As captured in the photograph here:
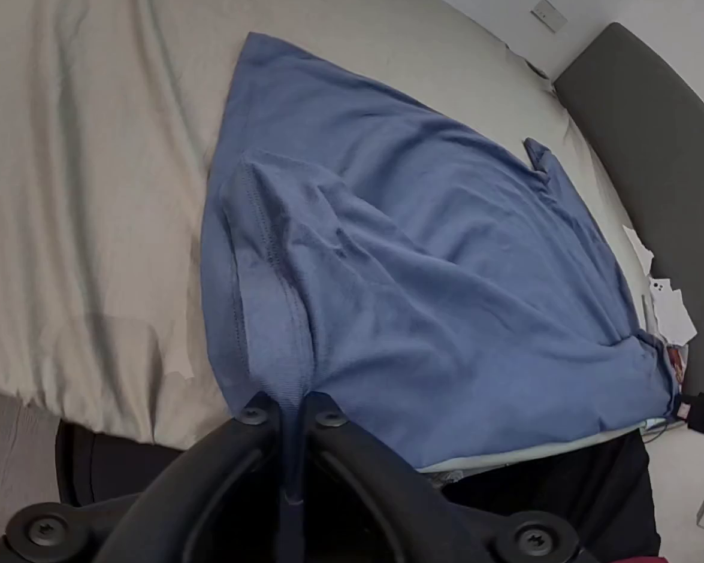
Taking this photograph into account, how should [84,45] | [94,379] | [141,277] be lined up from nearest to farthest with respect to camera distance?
1. [94,379]
2. [141,277]
3. [84,45]

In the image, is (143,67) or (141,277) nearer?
(141,277)

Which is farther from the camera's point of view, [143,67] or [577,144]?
[577,144]

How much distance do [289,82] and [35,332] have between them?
27.7cm

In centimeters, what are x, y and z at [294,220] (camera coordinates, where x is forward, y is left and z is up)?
(16.7, 2.9, 3.0)

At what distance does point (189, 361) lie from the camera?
0.152 metres

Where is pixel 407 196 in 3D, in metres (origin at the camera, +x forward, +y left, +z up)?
(0.277, -0.047, 0.069)

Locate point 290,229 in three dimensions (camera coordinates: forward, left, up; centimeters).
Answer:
(16.4, 3.0, 2.6)

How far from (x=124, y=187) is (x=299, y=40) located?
290mm

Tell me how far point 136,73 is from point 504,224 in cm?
37.0

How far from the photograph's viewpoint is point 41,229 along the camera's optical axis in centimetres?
12.7

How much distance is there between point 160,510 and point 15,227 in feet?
0.569

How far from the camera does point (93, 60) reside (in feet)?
0.577

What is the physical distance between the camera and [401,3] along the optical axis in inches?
25.45

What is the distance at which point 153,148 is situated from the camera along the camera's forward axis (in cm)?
18.1

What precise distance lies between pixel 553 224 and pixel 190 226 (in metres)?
0.445

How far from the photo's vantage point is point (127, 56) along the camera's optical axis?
0.194m

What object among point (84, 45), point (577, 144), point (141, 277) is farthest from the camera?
point (577, 144)

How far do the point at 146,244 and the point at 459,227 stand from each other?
0.243 metres

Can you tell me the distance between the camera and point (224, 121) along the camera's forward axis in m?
0.216

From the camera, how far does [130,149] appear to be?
0.567 feet

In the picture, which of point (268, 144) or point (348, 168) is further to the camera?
point (348, 168)

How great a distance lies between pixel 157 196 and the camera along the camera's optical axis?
0.173 meters
